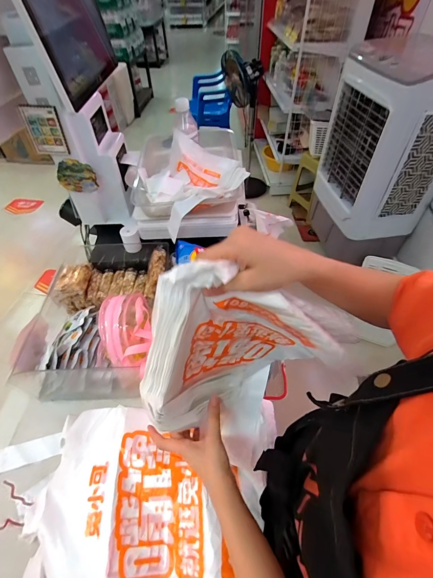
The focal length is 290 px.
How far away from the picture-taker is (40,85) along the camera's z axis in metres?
0.56

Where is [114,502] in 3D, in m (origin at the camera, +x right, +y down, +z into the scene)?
(-0.157, 0.329, 0.443)

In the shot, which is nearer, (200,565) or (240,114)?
(200,565)

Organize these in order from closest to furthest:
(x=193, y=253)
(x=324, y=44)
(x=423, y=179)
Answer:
(x=193, y=253) < (x=423, y=179) < (x=324, y=44)

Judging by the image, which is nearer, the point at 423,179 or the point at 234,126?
the point at 423,179

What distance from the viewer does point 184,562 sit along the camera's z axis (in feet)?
1.34

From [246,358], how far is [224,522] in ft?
0.71

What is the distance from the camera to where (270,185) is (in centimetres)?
221.0

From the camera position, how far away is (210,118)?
233.1cm

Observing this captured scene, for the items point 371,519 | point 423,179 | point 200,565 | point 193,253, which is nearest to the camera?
point 371,519

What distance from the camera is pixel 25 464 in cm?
51.6

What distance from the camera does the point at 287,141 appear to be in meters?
2.09

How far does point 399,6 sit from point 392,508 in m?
2.07

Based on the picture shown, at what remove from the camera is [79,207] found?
75.2 cm

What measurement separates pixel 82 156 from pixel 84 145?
26 mm

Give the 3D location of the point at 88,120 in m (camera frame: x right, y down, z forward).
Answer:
(-0.282, -0.371, 0.632)

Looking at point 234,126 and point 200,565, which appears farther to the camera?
point 234,126

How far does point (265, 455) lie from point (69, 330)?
46.9 centimetres

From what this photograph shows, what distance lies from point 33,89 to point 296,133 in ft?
6.18

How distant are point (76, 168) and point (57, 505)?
661 millimetres

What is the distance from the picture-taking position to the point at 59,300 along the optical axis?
67.4cm

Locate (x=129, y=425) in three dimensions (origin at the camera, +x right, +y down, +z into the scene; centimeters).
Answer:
(-15.7, 24.6, 51.8)

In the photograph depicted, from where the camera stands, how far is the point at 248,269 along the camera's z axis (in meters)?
0.29
